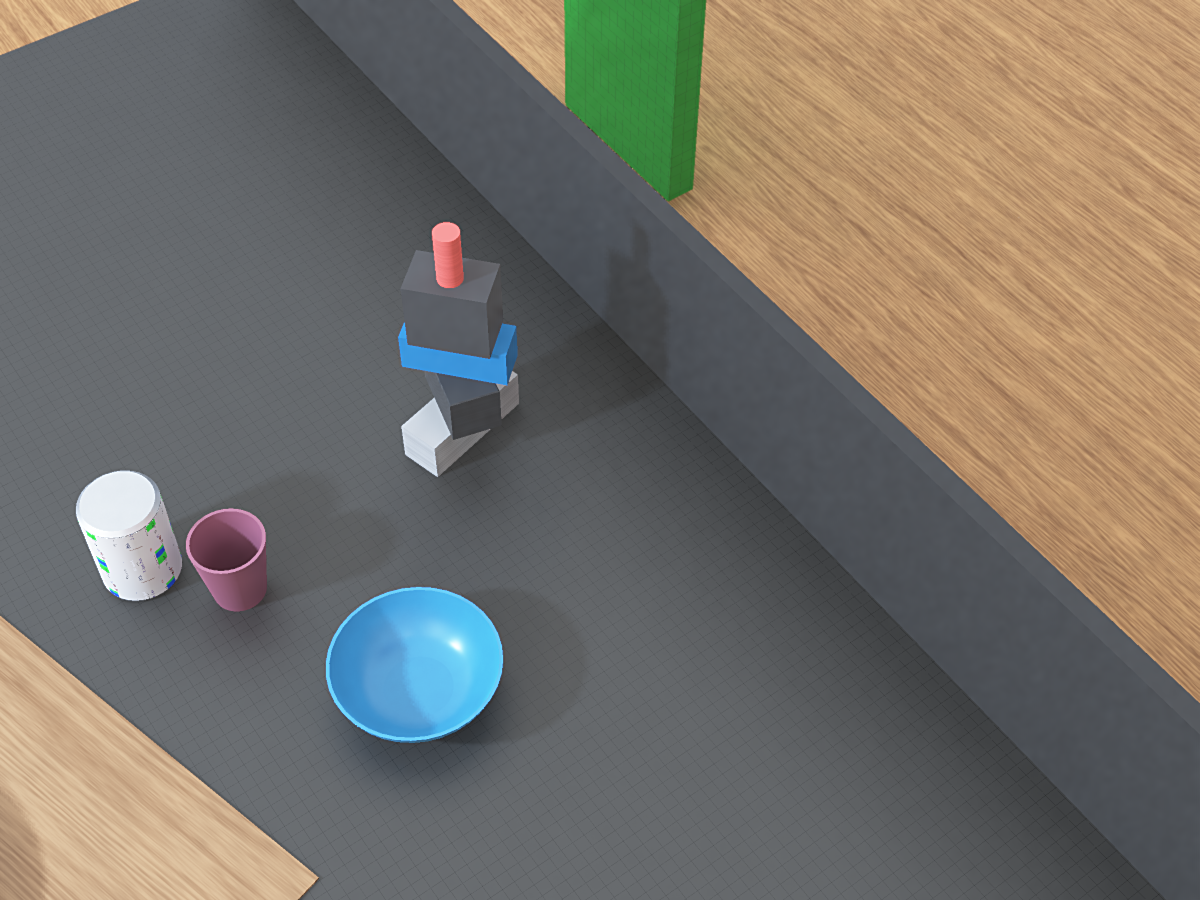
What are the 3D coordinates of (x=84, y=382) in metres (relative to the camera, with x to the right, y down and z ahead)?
(-0.527, -0.069, 1.703)

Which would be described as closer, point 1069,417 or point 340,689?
point 340,689

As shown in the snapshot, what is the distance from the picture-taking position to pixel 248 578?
149.1 cm

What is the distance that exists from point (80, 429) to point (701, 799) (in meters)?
0.727

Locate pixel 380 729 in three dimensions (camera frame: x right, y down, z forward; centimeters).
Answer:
(-19.0, 24.2, 144.1)

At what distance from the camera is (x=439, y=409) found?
1.627m

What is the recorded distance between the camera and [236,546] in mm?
1541

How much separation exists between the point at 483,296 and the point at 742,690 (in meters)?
0.421

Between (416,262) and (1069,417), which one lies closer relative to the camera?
(416,262)

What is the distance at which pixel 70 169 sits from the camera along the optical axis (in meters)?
1.897

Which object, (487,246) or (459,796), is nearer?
(459,796)

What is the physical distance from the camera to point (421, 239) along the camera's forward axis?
6.013ft

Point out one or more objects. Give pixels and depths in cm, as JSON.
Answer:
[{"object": "bowl", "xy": [414, 664], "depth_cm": 149.8}, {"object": "can", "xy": [129, 535], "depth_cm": 146.0}]

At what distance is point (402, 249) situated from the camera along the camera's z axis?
182.3 centimetres

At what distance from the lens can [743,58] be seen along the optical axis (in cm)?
335.4

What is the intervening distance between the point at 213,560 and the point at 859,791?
24.39 inches

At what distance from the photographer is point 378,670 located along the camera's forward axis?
4.898 feet

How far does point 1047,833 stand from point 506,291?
2.575 ft
